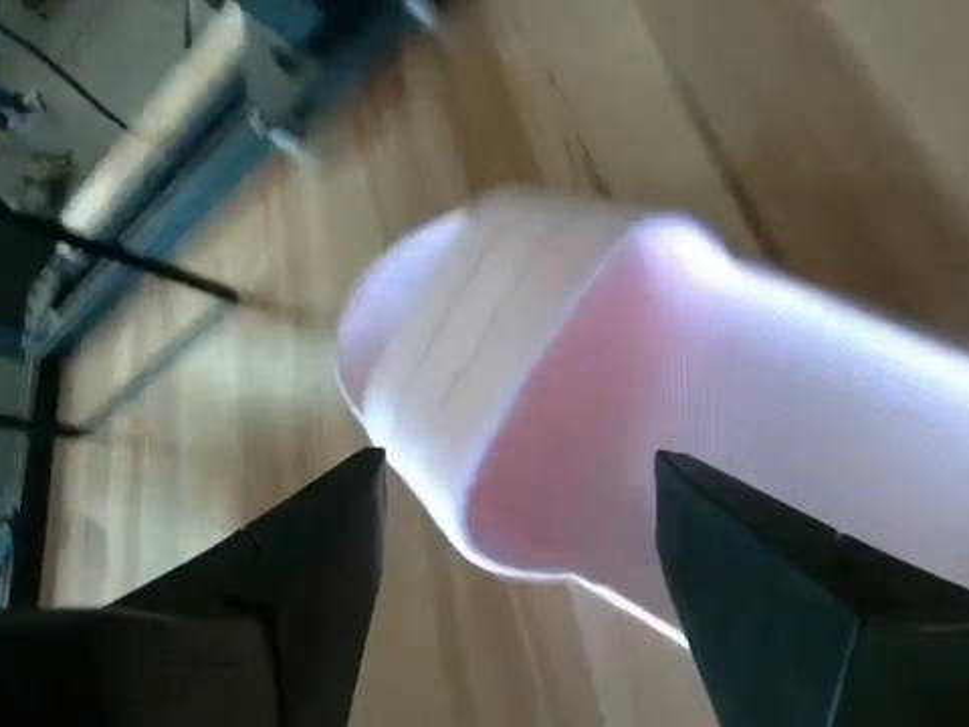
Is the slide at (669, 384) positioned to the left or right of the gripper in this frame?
My answer: right.

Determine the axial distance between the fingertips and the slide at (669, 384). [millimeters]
Still 65 millimeters.

